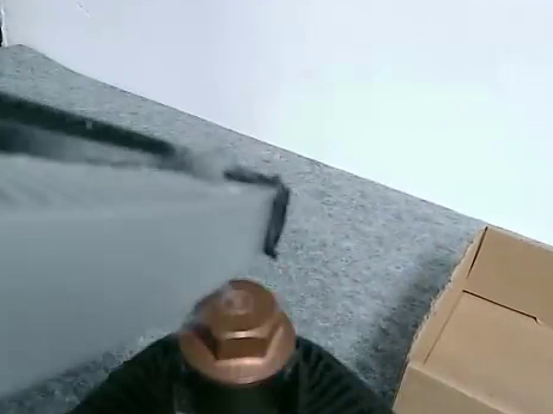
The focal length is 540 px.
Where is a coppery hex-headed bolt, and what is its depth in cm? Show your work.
Pixel: (237, 340)
Endpoints: (193, 366), (280, 309)
Span in the image = sqrt((280 - 193)**2 + (366 - 309)**2) = 104 px
Physical span ~ 2.0 cm
Depth = focal length * physical span / span in the image = 540 * 2.0 / 104 = 10.4 cm
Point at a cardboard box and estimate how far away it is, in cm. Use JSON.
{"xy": [518, 394], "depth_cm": 28.8}
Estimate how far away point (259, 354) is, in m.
0.101
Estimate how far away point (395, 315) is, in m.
0.332
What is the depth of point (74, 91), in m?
0.585
